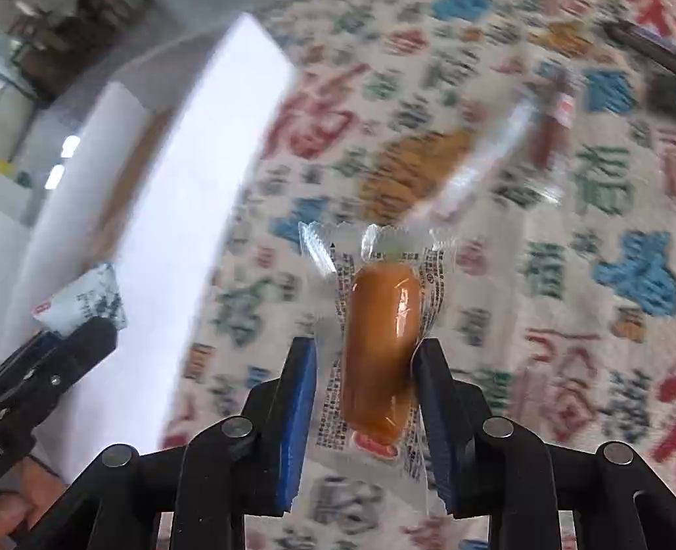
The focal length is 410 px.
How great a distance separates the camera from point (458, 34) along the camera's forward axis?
0.319 m

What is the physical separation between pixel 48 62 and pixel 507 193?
4.680 m

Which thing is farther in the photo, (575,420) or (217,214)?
(217,214)

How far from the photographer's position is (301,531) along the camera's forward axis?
23.9 cm

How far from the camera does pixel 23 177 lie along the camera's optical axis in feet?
8.603

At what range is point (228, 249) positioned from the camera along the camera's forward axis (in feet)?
1.192

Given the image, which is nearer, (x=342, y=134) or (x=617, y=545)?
(x=617, y=545)

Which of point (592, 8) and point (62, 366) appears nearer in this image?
point (62, 366)

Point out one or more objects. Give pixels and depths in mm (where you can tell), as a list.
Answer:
- clear printed wrapper (380,337)
- dark bar (663,54): 199 mm
- clear-wrapped sausage stick (551,126)
- pouch (88,300): 183 mm

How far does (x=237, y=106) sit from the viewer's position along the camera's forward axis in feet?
1.196

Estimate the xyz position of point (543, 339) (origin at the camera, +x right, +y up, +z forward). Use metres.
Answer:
(0.117, -0.039, 0.209)

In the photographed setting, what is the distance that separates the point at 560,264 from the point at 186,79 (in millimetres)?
476

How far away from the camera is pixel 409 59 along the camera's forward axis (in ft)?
1.105

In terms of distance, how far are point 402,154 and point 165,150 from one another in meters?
0.197

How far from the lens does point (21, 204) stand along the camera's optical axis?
236.4cm

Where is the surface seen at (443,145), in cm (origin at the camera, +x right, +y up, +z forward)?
(7.9, 9.7, 28.6)

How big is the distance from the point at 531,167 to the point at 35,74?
4801mm

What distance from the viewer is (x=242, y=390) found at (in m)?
0.302
